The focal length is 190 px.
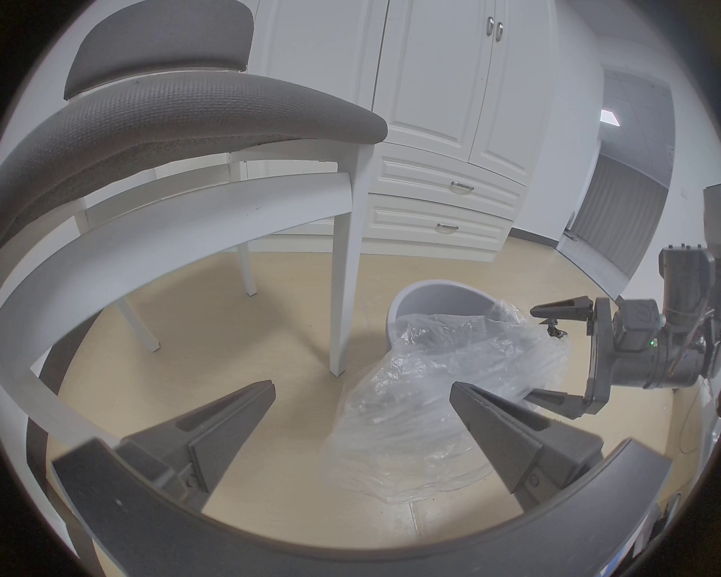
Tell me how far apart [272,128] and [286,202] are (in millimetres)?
58

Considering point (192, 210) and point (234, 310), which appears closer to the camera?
point (192, 210)

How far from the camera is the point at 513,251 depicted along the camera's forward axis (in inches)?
47.73

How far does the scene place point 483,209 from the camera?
0.74m

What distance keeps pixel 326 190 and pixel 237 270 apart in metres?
0.65

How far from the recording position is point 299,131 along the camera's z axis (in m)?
0.09

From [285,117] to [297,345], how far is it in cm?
45.5

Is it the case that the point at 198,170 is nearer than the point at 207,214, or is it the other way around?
the point at 207,214

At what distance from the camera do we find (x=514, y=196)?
2.324 ft

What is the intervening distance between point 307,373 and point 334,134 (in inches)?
16.61

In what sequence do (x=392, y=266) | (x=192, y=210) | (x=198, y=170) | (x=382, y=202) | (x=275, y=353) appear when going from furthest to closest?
(x=392, y=266) → (x=382, y=202) → (x=275, y=353) → (x=198, y=170) → (x=192, y=210)

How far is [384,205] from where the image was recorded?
27.43 inches

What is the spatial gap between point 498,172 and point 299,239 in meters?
0.89

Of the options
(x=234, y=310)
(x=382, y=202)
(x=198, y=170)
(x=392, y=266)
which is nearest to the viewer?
(x=198, y=170)

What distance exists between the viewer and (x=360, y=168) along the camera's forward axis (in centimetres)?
16.5

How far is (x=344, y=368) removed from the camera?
1.323 feet

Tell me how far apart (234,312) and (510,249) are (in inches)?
67.33

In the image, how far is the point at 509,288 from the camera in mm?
784

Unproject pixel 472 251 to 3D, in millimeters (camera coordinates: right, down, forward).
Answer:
(574, -197, 897)

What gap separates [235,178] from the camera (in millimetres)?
349

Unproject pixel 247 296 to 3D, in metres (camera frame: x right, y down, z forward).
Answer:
(-0.349, 0.022, 0.553)

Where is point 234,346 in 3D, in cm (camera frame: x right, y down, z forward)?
(-30.8, 13.9, 41.7)

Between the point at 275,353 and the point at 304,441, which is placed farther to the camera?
the point at 275,353
